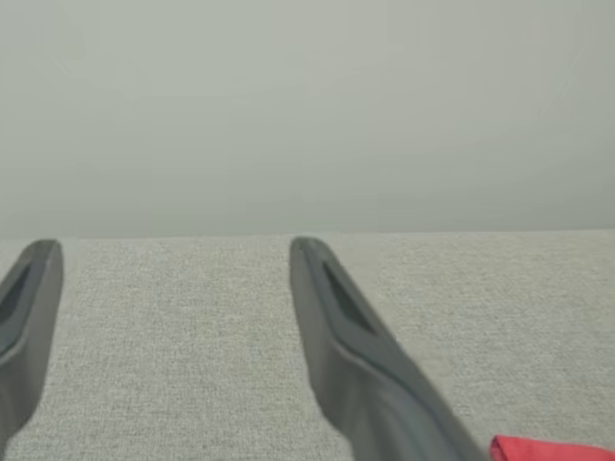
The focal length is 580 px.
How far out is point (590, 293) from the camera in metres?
0.426

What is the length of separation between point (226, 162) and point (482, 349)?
1.322 feet

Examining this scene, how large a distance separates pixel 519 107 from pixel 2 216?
24.58 inches

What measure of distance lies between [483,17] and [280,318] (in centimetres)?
42.6

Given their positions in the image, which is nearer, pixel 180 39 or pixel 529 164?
pixel 180 39

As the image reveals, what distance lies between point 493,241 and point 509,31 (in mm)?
260

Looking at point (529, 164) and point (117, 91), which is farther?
point (529, 164)

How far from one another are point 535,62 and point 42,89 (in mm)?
532

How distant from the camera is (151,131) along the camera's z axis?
0.649 meters

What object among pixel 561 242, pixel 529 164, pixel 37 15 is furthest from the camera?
pixel 529 164

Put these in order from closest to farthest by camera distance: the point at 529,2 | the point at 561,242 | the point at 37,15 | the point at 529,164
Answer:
1. the point at 561,242
2. the point at 37,15
3. the point at 529,2
4. the point at 529,164

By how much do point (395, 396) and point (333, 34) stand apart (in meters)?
0.589

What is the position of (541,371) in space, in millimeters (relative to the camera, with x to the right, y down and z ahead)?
(121, 75, 348)

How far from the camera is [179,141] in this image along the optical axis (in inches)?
26.02

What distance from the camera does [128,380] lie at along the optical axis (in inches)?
11.95

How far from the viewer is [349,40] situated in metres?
0.628

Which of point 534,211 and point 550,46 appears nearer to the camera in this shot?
point 550,46

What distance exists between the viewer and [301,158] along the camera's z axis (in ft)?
2.263

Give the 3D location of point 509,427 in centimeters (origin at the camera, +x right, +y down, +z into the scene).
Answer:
(9.4, 9.4, 30.8)

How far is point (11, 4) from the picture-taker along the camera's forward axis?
21.92 inches

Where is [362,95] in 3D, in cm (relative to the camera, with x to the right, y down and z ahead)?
(5.7, -14.8, 66.1)

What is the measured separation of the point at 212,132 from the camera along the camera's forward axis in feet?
2.164

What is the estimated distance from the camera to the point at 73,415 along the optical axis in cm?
27.7
